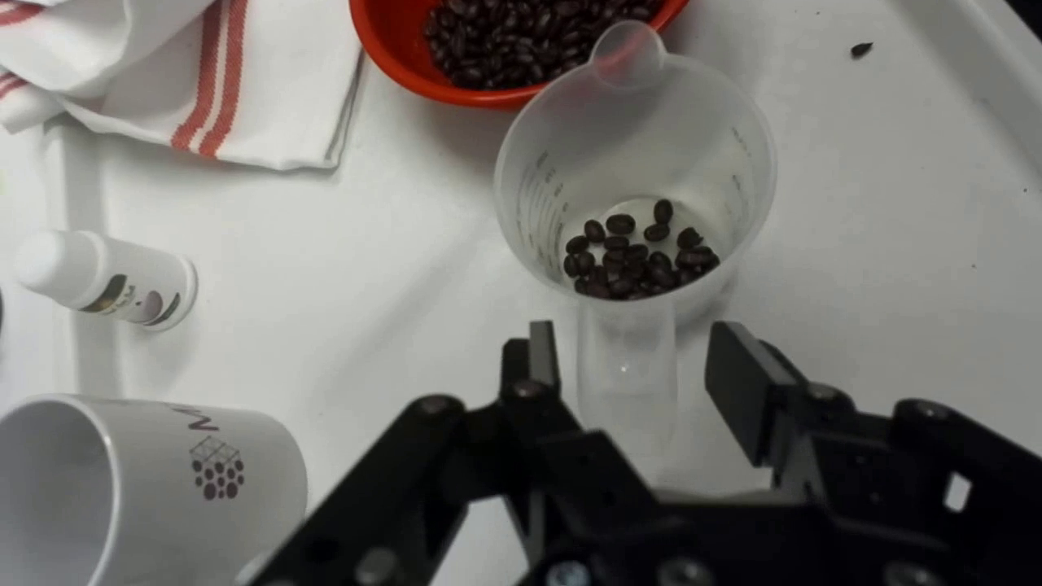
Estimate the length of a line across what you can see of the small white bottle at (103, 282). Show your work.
True span ≈ 3.7 cm
Edges: (95, 314), (116, 239)
Apparent span = √((116 − 95)² + (314 − 239)²) = 78 px
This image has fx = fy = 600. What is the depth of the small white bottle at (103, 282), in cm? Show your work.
Distance = focal length × true span ÷ apparent span = 600 × 3.7 ÷ 78 = 28.5 cm
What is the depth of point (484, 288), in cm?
27.9
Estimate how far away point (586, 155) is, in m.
0.232
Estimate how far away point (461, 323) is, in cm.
27.8
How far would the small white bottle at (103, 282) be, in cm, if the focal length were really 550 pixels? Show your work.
Distance = focal length × true span ÷ apparent span = 550 × 3.7 ÷ 78 = 26.1 cm
